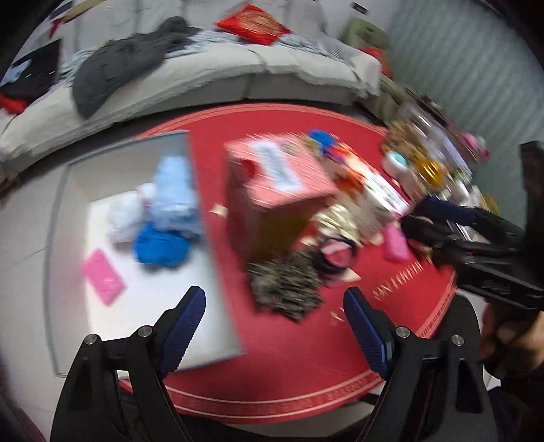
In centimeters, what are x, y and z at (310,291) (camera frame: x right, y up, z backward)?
(4.5, -7.3, -25.2)

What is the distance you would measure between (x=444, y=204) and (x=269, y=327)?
0.774 feet

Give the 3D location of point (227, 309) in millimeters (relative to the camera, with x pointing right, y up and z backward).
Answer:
(-57, -93, -238)

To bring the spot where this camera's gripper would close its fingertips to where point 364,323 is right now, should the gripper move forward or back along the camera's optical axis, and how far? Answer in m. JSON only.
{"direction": "back", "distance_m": 0.053}

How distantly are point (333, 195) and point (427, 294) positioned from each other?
32.8 cm

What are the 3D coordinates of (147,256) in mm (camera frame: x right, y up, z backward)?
(-143, -27, -205)

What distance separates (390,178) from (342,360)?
438mm

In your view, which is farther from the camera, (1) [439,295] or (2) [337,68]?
(2) [337,68]

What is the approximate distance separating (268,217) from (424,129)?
517mm

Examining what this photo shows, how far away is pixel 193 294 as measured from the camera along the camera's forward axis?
3.93 inches

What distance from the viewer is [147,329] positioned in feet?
0.229

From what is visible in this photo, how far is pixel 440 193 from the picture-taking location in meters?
0.373

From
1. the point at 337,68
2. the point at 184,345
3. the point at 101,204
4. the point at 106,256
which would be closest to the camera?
the point at 184,345

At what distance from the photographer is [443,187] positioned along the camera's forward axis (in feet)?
1.209

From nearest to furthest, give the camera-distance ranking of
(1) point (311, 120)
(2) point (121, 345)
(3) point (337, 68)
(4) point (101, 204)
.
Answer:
(2) point (121, 345) → (4) point (101, 204) → (1) point (311, 120) → (3) point (337, 68)

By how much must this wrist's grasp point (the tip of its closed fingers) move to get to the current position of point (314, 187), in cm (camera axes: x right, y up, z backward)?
(3.2, 7.0, -2.9)

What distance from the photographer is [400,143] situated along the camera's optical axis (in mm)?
465

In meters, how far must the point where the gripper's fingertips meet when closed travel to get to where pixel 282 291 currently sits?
0.113

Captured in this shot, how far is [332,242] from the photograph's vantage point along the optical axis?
0.838 ft

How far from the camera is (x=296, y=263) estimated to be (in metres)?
0.259

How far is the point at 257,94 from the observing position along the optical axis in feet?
3.305

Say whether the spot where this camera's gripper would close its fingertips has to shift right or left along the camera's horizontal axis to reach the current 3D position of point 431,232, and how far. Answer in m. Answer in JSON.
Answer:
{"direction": "right", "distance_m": 0.097}

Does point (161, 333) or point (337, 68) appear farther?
point (337, 68)

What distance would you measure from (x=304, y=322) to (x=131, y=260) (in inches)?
9.67

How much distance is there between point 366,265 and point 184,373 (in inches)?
12.03

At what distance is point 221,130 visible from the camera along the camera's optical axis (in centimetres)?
40.8

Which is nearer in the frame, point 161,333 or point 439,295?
point 161,333
